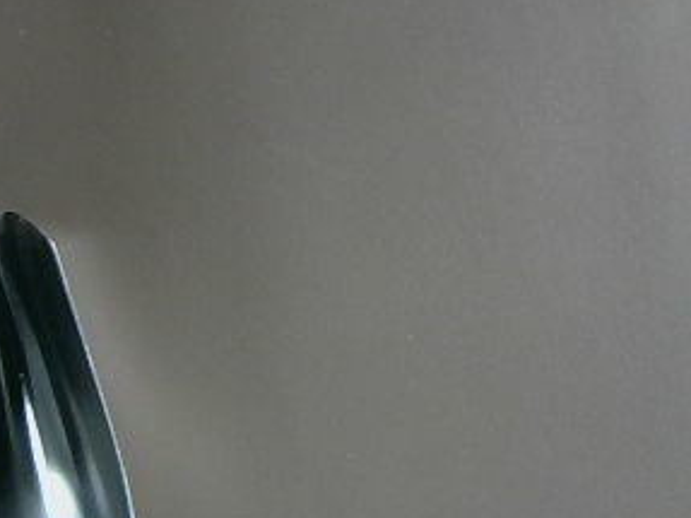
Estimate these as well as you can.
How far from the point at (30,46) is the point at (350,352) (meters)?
0.134 meters
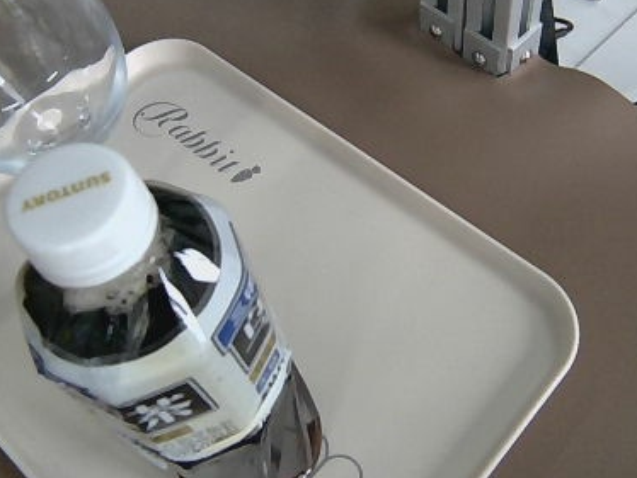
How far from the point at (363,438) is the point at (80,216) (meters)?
0.217 meters
